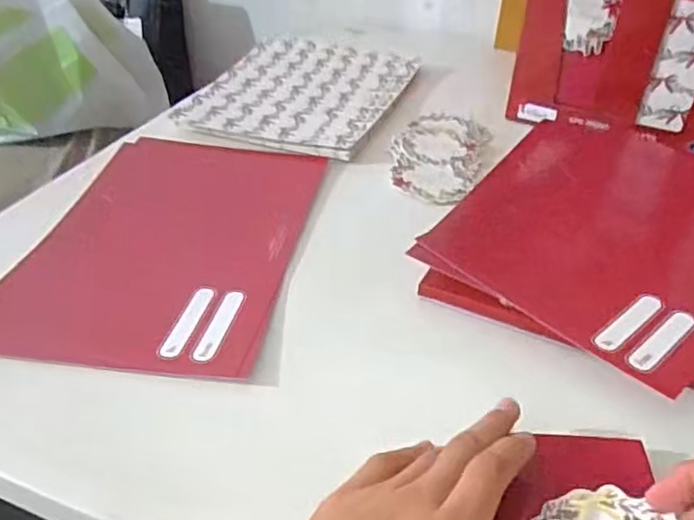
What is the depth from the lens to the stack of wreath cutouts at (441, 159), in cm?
56.6
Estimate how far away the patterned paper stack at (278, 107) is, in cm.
64.9
